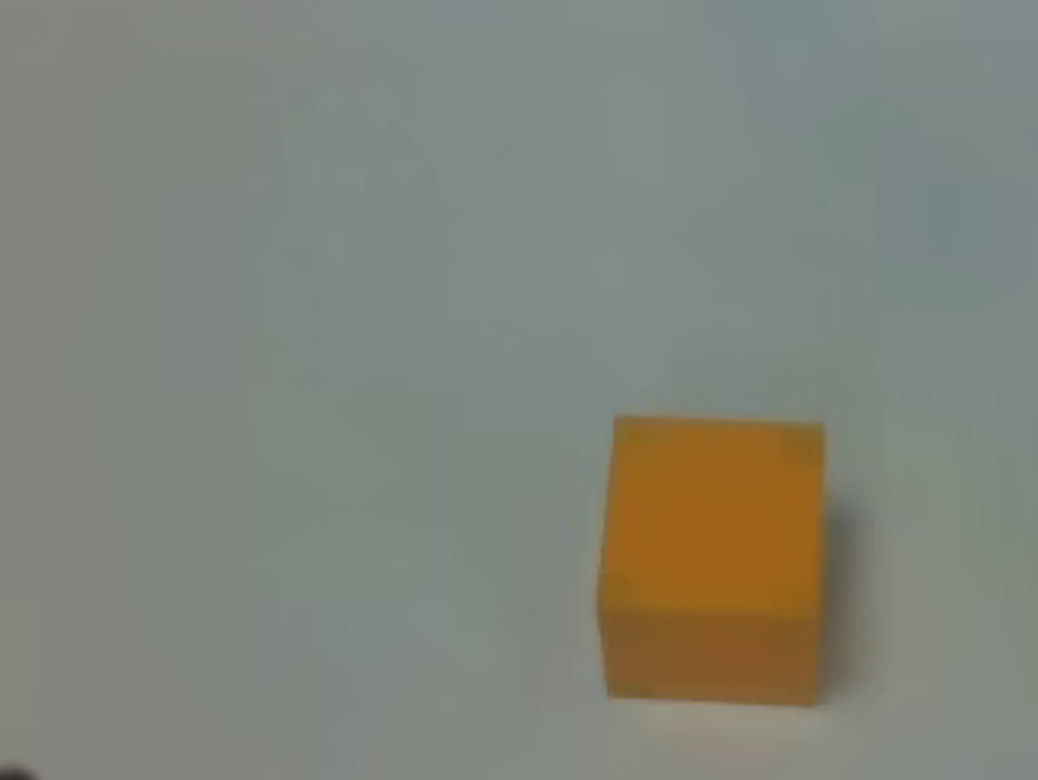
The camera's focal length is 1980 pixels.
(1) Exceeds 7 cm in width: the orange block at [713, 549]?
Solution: no
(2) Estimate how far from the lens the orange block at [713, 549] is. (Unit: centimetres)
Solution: 35.7 cm.
